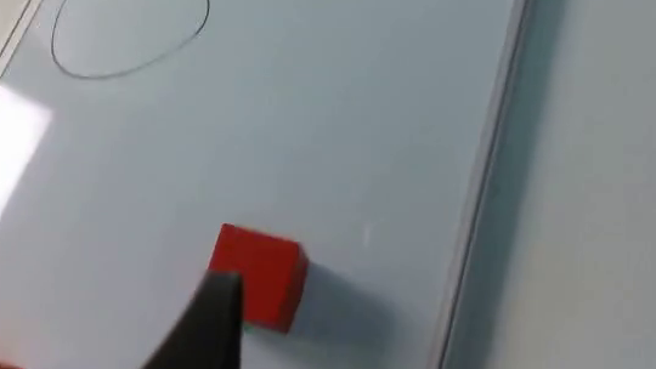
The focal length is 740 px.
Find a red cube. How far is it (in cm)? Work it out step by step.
Position in the image: (264, 276)
Endpoints: (244, 320), (267, 234)
Apparent span = sqrt((267 - 244)^2 + (320 - 234)^2) = 89 px
Actual span: about 5.0 cm
Depth = focal length * actual span / apparent span = 740 * 5.0 / 89 = 41.6 cm
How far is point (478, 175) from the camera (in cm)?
48.6
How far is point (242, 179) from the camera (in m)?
0.513
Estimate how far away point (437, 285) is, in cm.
45.9
